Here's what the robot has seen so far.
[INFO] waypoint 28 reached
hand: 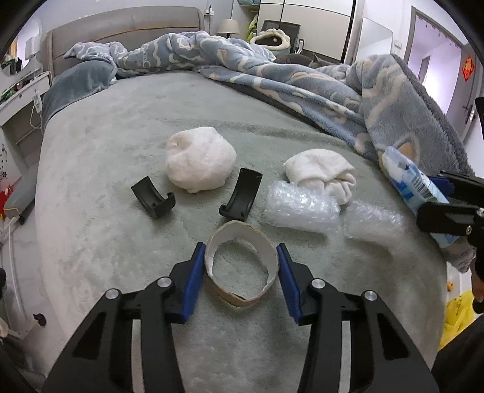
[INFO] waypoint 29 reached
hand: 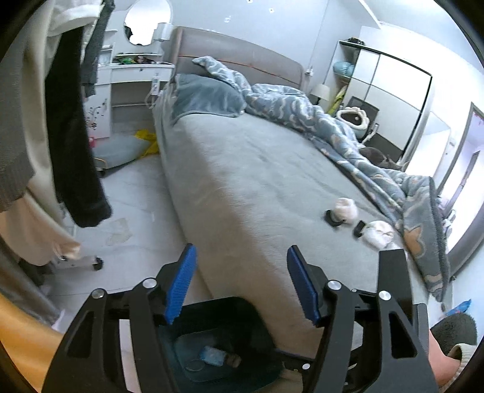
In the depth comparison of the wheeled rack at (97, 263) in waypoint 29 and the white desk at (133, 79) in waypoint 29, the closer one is the wheeled rack.
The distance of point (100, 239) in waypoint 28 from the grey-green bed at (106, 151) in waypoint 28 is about 15.0 cm.
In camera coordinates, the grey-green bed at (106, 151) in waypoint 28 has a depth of 20.9 cm.
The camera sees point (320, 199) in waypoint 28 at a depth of 14.4 cm.
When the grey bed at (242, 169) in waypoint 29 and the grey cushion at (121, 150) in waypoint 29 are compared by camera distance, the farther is the grey cushion.
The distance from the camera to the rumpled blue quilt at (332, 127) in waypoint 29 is 78.0 cm.
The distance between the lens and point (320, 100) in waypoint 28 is 29.2 cm.
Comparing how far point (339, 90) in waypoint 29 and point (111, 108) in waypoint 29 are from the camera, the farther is point (339, 90) in waypoint 29.
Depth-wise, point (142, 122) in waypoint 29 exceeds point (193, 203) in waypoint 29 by 87.1 cm.
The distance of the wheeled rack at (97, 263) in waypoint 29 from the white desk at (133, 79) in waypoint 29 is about 124.3 cm.
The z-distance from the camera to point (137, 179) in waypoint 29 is 99.1 cm.
